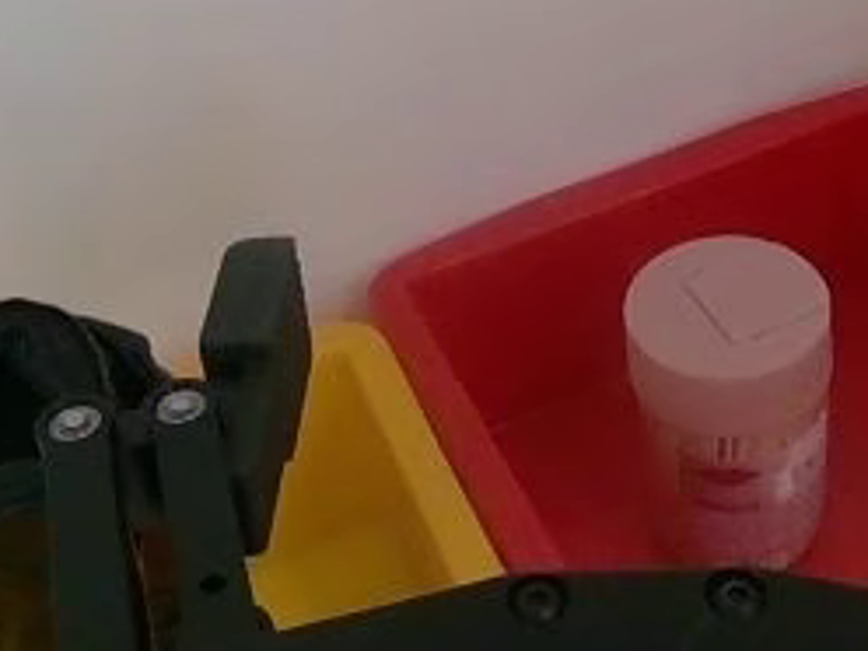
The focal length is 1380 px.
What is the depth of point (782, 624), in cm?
12.4
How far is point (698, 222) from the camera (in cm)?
40.9
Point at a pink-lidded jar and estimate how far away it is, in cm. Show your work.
Position in the image: (729, 386)
Opposite edges: (638, 400), (831, 400)
Span in pixels = 831 - 638 = 193 px
Physical span ≈ 4.7 cm
Depth = focal length × physical span / span in pixels = 1380 × 4.7 / 193 = 33.6 cm
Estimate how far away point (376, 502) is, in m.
0.376
